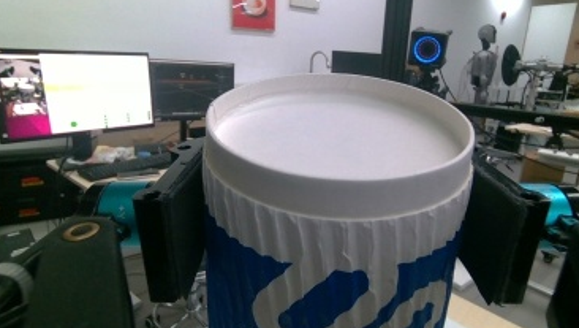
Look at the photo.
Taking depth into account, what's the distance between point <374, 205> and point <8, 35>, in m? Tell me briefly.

Just about 3.05 meters.

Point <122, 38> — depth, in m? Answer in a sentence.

The camera is 2.67 meters from point <122, 38>.

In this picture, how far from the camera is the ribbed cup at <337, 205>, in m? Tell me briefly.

About 0.06 meters from the camera.

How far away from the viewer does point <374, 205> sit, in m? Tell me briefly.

Around 0.06 meters.

